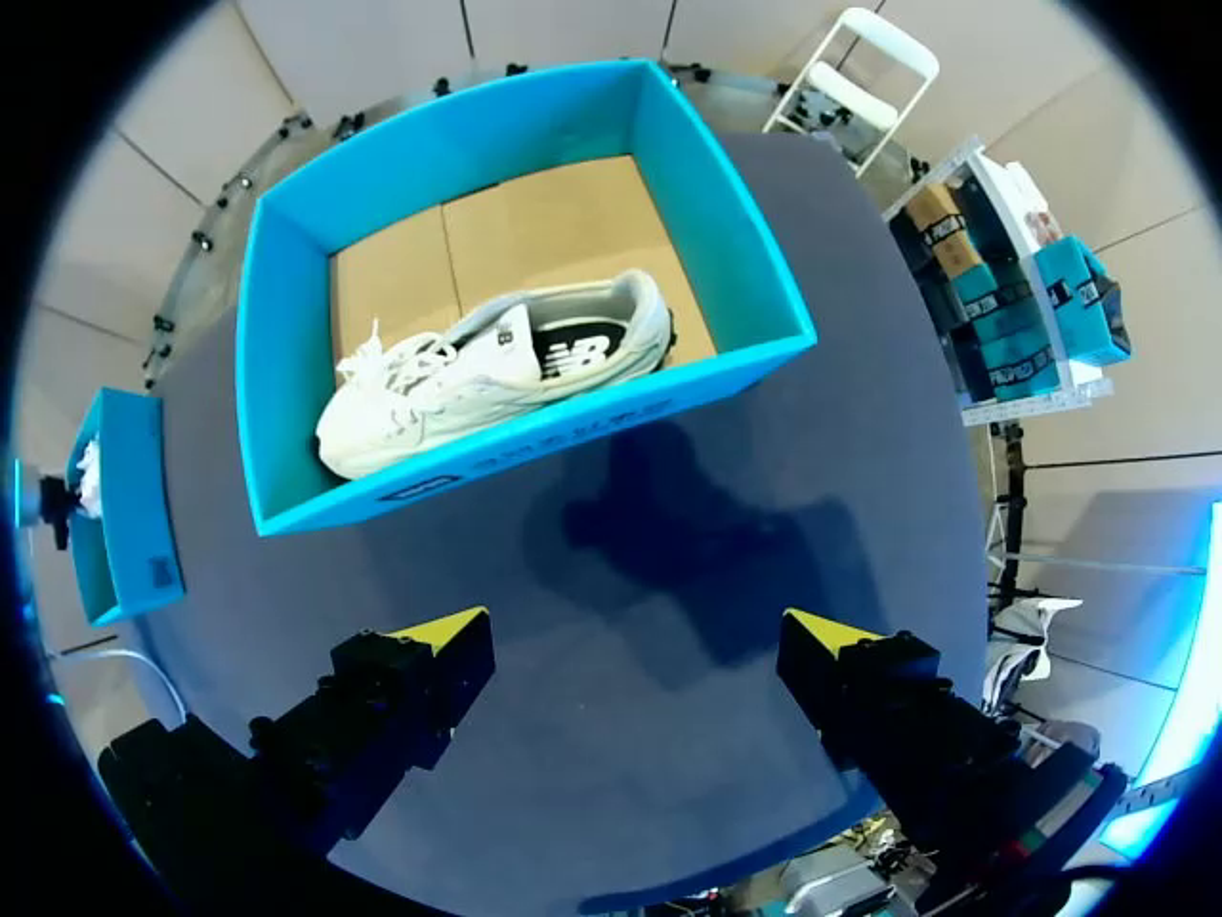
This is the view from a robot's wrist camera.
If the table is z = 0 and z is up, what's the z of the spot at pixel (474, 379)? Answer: Its height is 10.9 cm.
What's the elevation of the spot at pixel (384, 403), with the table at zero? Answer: Its height is 8.9 cm.
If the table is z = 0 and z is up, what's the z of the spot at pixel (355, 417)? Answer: It's 8.0 cm up.
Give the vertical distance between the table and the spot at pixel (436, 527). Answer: Its height is 0.0 cm.
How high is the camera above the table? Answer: The camera is at 33.7 cm.
